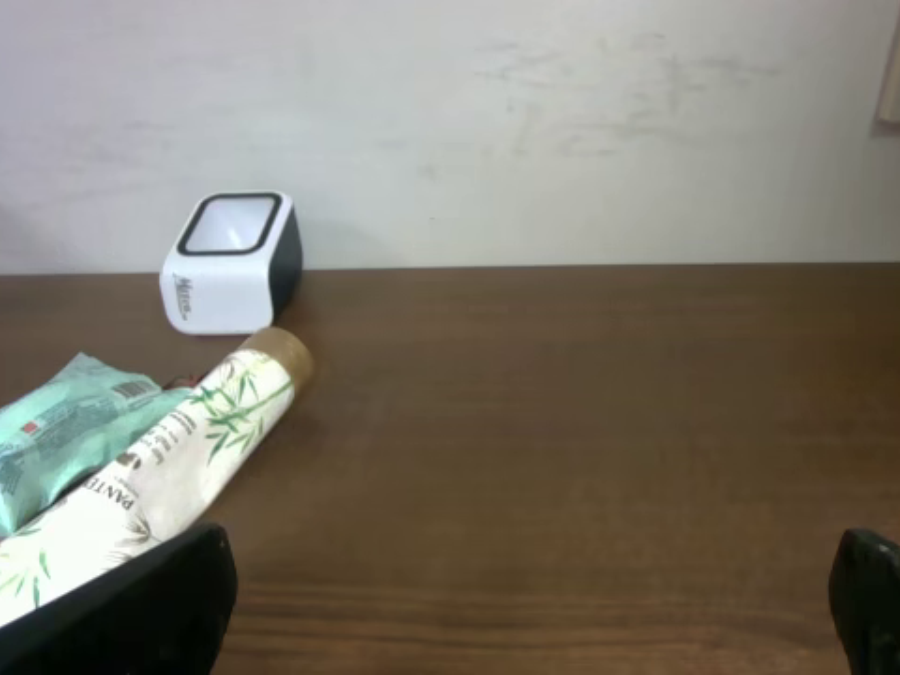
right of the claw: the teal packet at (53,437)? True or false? false
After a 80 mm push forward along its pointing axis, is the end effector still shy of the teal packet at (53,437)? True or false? true
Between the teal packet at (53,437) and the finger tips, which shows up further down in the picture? the finger tips
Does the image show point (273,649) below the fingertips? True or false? true
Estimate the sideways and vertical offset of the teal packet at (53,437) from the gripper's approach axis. left by 238 mm; down by 100 mm
